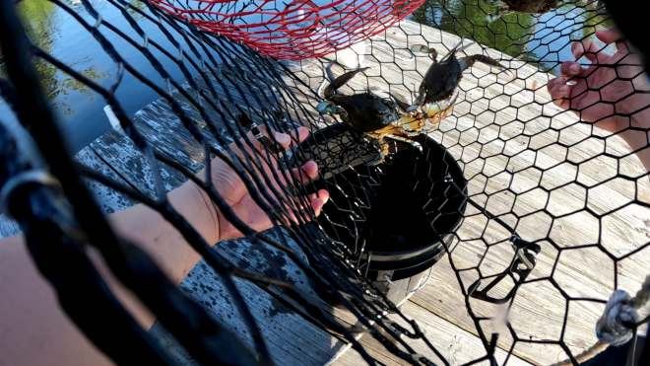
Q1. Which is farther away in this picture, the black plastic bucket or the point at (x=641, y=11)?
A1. The black plastic bucket is deeper.

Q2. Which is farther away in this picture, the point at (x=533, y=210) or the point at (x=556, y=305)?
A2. The point at (x=533, y=210) is deeper.

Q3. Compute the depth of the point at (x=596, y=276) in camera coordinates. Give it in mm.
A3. Estimated at 763 millimeters.

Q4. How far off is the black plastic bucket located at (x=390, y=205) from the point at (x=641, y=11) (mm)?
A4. approx 644 millimeters

